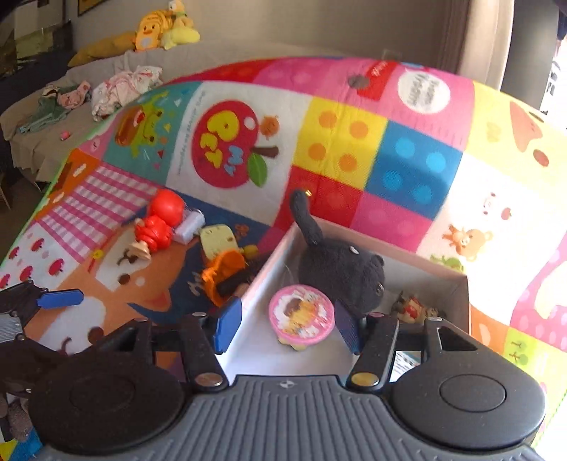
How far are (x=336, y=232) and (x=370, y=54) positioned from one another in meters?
0.989

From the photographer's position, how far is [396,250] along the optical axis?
25.1 centimetres

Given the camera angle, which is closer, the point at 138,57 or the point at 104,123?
the point at 104,123

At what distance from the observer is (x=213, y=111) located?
353mm

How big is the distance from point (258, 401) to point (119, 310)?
10.51 inches

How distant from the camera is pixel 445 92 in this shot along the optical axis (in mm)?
255

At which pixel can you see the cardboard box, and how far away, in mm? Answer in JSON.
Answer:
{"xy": [269, 262], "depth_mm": 226}

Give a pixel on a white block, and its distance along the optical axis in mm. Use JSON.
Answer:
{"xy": [191, 223], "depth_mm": 326}

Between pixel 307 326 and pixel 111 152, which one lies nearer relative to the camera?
pixel 307 326

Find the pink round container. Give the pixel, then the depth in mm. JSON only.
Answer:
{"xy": [301, 314], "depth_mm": 218}

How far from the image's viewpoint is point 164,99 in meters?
0.389

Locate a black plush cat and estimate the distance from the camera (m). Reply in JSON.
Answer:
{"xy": [340, 273], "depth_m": 0.229}

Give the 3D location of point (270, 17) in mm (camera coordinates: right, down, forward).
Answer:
(-70, -982, 865)

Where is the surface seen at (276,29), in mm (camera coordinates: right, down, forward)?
(-44, -923, 898)

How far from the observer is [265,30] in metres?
0.910

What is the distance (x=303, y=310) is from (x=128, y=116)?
493mm

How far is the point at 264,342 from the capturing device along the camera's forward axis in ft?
0.782

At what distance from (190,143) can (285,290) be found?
285 millimetres

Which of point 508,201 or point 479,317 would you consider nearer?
point 508,201

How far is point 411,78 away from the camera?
27.2 cm

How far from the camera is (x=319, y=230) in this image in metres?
0.256
